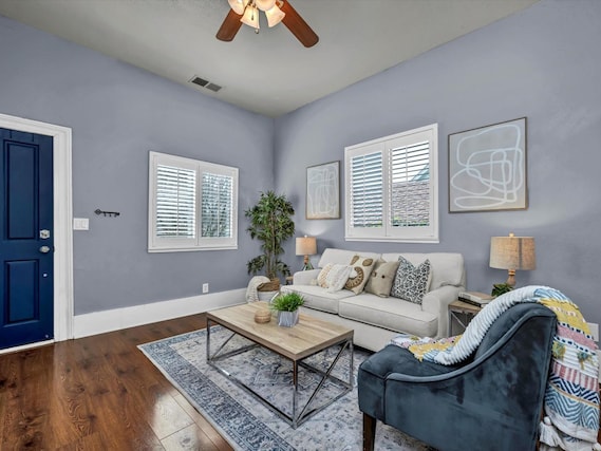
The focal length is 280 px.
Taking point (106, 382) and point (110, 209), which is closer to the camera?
point (106, 382)

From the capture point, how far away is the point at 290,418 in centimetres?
175

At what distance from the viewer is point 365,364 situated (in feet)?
4.79

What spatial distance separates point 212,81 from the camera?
3946mm

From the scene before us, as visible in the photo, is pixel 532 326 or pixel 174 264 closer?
pixel 532 326

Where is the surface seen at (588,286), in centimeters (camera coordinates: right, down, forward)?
(234, 50, 218)

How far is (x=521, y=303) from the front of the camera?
1.11m

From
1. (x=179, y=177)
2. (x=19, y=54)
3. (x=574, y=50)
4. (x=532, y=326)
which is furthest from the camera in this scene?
(x=179, y=177)

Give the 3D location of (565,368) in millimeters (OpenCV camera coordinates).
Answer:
(948, 509, 963)

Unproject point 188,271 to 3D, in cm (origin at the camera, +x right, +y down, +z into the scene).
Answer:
(-160, 67, 413)

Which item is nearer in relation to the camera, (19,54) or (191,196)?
(19,54)

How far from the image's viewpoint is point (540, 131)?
7.88 feet

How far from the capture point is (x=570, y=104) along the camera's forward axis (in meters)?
2.26

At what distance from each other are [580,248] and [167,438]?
3.28m

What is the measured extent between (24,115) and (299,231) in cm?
354

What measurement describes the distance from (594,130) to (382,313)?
2.26 metres

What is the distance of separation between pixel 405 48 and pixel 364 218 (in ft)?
6.65

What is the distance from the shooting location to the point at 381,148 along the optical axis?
3.57 metres

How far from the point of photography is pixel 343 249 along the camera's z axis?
401 cm

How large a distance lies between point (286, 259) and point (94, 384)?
10.3 feet

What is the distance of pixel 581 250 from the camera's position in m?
2.21

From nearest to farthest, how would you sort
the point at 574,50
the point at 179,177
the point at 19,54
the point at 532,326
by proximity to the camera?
1. the point at 532,326
2. the point at 574,50
3. the point at 19,54
4. the point at 179,177

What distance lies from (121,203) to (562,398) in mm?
4191
